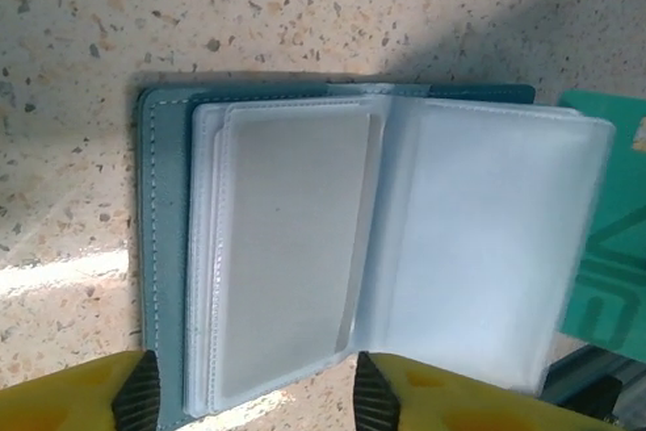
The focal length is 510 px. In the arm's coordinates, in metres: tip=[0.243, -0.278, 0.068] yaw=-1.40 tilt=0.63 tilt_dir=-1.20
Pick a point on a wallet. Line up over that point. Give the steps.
Wallet: pixel (164, 270)
Where the gripper would land: (140, 264)
Gap right in the image ≈ 0.007 m
Gap up in the image ≈ -0.002 m
Image right, in the arm's axes = (cos(yaw), sin(yaw)) = (cos(-1.40), sin(-1.40)) = (0.170, -0.985)
Image up, in the arm's axes = (-sin(yaw), cos(yaw)) = (0.985, 0.170)
Move = gap right × image right + gap up × image up = 0.007 × (0.170, -0.985) + (-0.002) × (0.985, 0.170) = (-0.001, -0.007) m
Goal = tip + move = (0.243, -0.278) + (-0.001, -0.007) = (0.242, -0.285) m
Length of the move = √((-0.001)² + (-0.007)²) = 0.007 m
Lined up before the move (within 0.02 m)? 0.007 < 0.02, so yes
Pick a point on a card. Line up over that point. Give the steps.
Card: pixel (617, 230)
Where the gripper would land: (140, 264)
Gap right in the image ≈ 0.148 m
Gap up in the image ≈ -0.008 m (measured parallel to the ground, though from here the point appears above the landing spot)
Image right, in the arm's axes = (cos(yaw), sin(yaw)) = (cos(-1.40), sin(-1.40)) = (0.170, -0.985)
Image up, in the arm's axes = (-sin(yaw), cos(yaw)) = (0.985, 0.170)
Move = gap right × image right + gap up × image up = 0.148 × (0.170, -0.985) + (-0.008) × (0.985, 0.170) = (0.017, -0.147) m
Goal = tip + move = (0.243, -0.278) + (0.017, -0.147) = (0.260, -0.425) m
Length of the move = √(0.017² + (-0.147)²) = 0.148 m
Lined up before the move (within 0.02 m)? 0.148 ≥ 0.02, so no
